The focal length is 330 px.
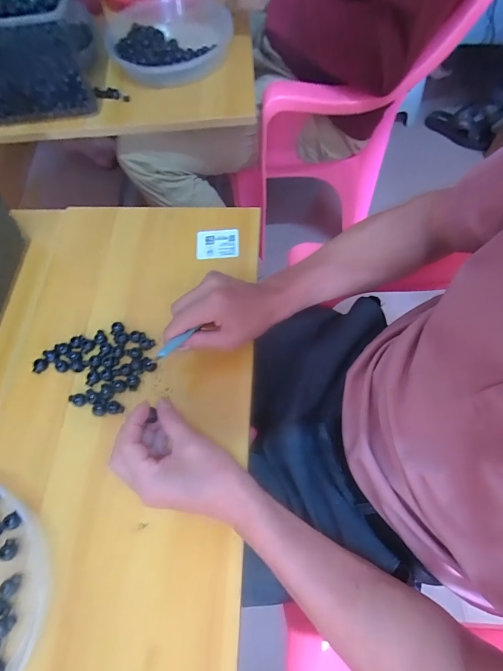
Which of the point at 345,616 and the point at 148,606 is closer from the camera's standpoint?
the point at 345,616

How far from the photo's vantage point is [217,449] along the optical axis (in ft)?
0.988

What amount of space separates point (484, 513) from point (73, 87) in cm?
77.5

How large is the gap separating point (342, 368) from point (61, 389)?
356 millimetres

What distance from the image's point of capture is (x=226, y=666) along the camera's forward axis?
0.981 ft

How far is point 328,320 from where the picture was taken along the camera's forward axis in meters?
0.473

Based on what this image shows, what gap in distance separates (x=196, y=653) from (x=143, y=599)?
0.072 m

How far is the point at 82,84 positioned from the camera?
58.4cm

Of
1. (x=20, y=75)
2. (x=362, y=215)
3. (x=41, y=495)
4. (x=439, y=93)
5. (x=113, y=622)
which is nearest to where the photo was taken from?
(x=113, y=622)

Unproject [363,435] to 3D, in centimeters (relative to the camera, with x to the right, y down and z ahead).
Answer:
(11.8, 10.5, 33.5)

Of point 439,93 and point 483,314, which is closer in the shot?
point 483,314

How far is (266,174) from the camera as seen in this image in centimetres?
80.9

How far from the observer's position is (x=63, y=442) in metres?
0.379

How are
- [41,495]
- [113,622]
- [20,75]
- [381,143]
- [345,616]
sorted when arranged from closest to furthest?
[345,616] < [113,622] < [41,495] < [20,75] < [381,143]

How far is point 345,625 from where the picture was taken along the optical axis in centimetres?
24.5

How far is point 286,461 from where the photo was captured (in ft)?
1.310

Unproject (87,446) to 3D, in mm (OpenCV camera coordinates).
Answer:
(-186, 128, 375)

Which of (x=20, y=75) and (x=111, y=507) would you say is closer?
(x=111, y=507)

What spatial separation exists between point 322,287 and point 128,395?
0.265 m

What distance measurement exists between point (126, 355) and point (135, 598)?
261mm

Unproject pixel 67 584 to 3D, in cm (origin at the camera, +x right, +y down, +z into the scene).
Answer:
(-18.3, 24.9, 32.0)

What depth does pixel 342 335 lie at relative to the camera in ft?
1.498

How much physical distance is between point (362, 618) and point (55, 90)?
31.98 inches
